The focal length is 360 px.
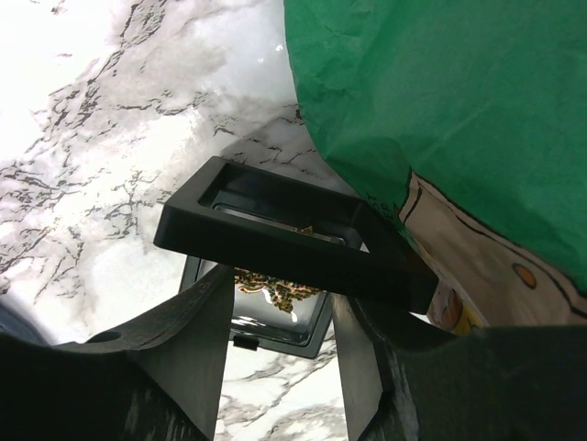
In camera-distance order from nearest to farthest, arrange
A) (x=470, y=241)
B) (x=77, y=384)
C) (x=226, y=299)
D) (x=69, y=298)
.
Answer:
(x=77, y=384) < (x=470, y=241) < (x=226, y=299) < (x=69, y=298)

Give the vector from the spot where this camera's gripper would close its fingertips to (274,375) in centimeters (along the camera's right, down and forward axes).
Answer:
(-0.5, 6.1, 4.0)

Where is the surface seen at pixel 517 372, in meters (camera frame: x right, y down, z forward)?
(0.020, 0.013, 0.031)

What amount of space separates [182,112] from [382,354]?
0.12 m

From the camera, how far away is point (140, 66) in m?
0.13

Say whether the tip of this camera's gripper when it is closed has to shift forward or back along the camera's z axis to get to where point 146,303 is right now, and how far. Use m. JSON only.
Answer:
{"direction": "forward", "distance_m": 0.021}

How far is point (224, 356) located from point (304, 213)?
0.203ft

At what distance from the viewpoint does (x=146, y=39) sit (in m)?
0.13

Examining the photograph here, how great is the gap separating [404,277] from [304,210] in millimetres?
61

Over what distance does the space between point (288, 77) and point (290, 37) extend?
0.02m

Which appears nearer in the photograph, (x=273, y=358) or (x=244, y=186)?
(x=244, y=186)

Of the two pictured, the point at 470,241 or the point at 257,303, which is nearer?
the point at 470,241

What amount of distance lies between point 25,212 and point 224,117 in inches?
3.77

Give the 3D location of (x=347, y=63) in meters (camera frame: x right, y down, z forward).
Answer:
(0.015, -0.048, 0.109)

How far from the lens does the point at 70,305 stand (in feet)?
0.55

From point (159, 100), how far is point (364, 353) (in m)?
0.12

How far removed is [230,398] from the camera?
0.19 m

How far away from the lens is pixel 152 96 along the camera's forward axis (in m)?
0.14

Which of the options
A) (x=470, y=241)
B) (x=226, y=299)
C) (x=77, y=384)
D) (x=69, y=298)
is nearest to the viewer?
(x=77, y=384)

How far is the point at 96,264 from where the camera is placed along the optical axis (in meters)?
0.16

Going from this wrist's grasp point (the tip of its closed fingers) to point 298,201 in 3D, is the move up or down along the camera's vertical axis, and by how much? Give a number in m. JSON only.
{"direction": "up", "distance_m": 0.028}

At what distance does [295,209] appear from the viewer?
0.478ft

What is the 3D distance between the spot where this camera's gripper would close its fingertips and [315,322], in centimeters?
4.2

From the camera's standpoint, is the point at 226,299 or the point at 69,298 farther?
the point at 69,298

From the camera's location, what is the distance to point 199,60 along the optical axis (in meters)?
0.13

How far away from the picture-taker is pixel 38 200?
5.93 inches

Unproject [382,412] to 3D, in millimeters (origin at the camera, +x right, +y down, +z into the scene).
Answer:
(16, 35, 66)
